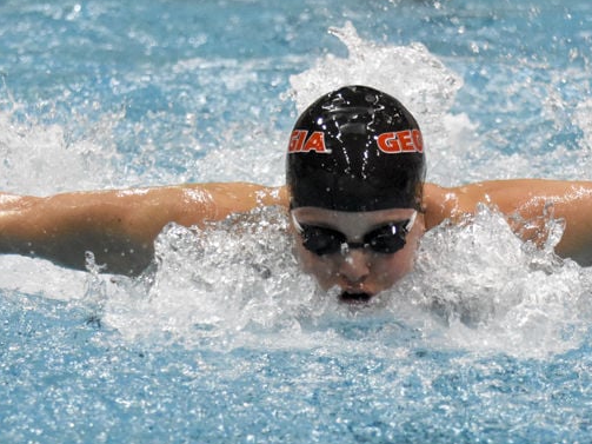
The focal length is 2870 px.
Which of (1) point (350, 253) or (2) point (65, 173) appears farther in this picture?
(2) point (65, 173)

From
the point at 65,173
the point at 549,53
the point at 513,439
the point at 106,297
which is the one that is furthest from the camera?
the point at 549,53

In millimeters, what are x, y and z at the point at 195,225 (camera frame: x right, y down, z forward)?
(-203, 7, 5826)

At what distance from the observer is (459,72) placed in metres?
9.63

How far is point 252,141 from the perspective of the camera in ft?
27.5

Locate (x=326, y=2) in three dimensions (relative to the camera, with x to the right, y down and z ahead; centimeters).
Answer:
(12, -86, 1126)

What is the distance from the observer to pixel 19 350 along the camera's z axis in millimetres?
5818

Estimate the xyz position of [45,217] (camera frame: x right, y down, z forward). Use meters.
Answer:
(-0.51, -0.01, 5.82)

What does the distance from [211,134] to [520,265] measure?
2.81 metres

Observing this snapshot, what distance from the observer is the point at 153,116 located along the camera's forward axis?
29.0 ft

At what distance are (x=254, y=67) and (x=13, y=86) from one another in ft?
2.76

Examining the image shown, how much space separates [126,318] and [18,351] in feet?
0.94

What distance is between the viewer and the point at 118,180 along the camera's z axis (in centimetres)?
784

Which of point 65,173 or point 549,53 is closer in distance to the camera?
point 65,173

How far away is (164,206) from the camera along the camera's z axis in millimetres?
5839

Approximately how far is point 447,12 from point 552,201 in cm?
528

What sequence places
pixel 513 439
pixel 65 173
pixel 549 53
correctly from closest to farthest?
pixel 513 439, pixel 65 173, pixel 549 53

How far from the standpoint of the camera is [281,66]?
9791 mm

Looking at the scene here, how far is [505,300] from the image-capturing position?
5872mm

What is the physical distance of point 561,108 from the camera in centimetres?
879

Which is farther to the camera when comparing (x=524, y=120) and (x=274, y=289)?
(x=524, y=120)

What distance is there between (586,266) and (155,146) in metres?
2.64

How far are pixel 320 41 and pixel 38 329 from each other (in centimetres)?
447
